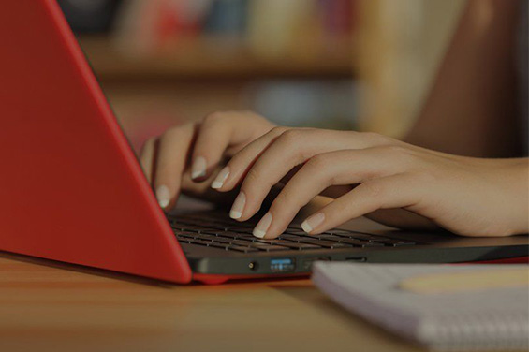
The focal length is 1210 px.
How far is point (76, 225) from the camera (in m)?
0.578
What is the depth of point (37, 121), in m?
0.565
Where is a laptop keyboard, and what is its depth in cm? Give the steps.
Pixel: (287, 241)
Endpoints: (173, 229), (413, 244)
Size in the image = √((413 - 173)² + (244 - 229)²) = 240 px
Real size ≈ 12.5 cm
Depth = focal length · real size / size in the image = 1210 · 12.5 / 240 = 63.0 cm
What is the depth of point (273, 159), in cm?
63.5
